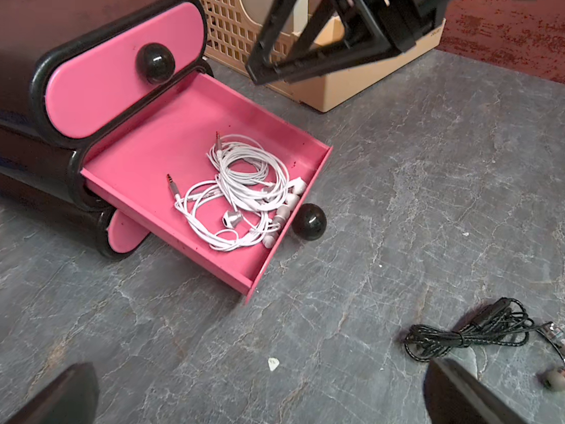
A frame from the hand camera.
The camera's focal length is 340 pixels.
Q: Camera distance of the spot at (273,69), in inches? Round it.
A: About 8in
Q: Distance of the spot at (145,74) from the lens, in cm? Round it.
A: About 26cm
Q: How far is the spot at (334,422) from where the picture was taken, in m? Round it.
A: About 0.24m
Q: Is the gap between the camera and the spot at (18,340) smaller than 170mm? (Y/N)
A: N
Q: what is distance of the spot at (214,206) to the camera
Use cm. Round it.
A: About 29cm
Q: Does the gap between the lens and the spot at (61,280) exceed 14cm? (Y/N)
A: Y
